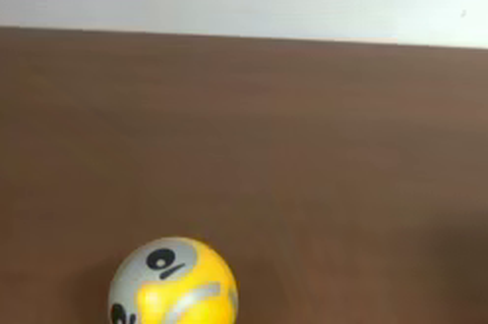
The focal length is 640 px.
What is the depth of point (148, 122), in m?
0.482
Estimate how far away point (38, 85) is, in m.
0.526
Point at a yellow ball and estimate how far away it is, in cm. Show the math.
Position in the image: (174, 289)
Opposite edges: (109, 303), (237, 303)
Apparent span = 237 − 109 = 128 px
Real span ≈ 5.7 cm
Depth = focal length × real span / apparent span = 640 × 5.7 / 128 = 28.5 cm
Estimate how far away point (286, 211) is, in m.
0.398
